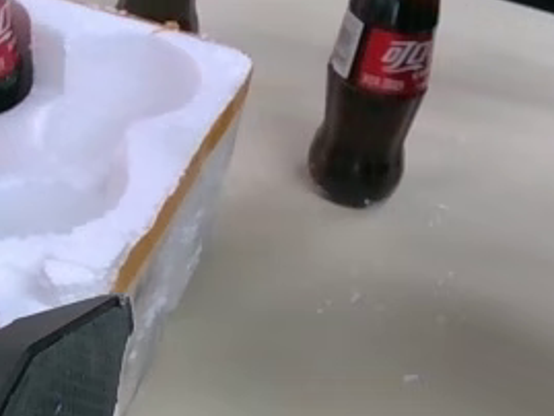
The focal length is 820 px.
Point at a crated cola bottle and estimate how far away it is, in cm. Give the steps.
Location: (382, 54)
Endpoints: (342, 23), (431, 49)
Size in the image = √((431 − 342)² + (49 − 23)²) = 93 px
Actual size ≈ 4.6 cm
Depth = focal length × actual size ÷ size in the image = 820 × 4.6 ÷ 93 = 40.6 cm
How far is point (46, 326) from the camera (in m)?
0.084
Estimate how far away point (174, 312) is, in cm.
36.6
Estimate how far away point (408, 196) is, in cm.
47.6
